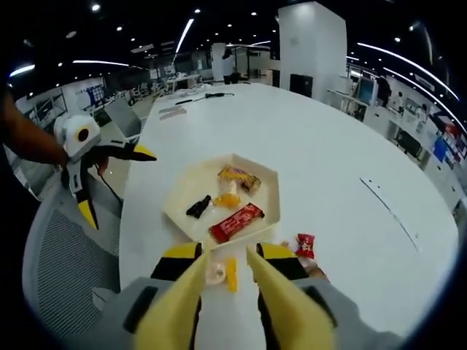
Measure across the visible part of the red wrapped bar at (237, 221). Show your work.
True size: about 8.6 cm
Edge pixels: (214, 237), (259, 208)
Size in the image = sqrt((259 - 214)^2 + (237 - 208)^2) = 54 px
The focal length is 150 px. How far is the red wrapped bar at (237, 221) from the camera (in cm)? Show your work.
Depth = focal length * true size / size in the image = 150 * 8.6 / 54 = 23.9 cm
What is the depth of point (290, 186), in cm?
31.0
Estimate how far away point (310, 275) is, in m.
0.158
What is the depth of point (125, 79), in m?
4.296
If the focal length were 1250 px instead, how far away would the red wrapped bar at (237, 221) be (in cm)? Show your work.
Depth = focal length * true size / size in the image = 1250 * 8.6 / 54 = 199.1 cm
